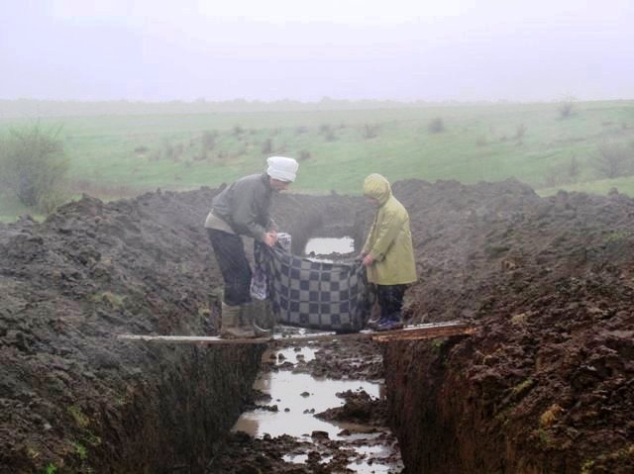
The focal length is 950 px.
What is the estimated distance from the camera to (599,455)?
6672 mm

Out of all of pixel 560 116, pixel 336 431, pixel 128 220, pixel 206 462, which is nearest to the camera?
pixel 206 462

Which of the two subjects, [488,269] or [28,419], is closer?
[28,419]

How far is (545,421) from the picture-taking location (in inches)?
297

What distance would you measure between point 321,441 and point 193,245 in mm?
8220

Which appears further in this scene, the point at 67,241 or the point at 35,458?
the point at 67,241

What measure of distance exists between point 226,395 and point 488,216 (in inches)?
398

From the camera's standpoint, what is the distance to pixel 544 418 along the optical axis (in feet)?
24.9

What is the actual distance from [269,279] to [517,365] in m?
3.63

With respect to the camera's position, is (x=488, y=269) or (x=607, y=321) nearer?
(x=607, y=321)

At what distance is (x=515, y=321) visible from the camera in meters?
10.3

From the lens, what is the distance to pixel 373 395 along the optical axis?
54.1 ft

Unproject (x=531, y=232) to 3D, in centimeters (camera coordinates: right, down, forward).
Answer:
(377, -9, 1677)

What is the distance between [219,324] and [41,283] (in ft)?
13.4

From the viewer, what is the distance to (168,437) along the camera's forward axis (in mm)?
10805

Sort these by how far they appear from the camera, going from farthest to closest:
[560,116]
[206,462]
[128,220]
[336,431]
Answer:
[560,116], [128,220], [336,431], [206,462]

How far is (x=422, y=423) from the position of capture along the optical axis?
37.6 ft

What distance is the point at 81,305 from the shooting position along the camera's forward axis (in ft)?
39.6

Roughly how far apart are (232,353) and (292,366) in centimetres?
398

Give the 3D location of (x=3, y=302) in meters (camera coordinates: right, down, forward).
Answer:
(-3.45, 0.72, 10.51)

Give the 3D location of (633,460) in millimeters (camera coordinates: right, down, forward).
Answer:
(2118, 1498, 6387)

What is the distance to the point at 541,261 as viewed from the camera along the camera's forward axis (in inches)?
520

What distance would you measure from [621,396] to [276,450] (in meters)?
7.09
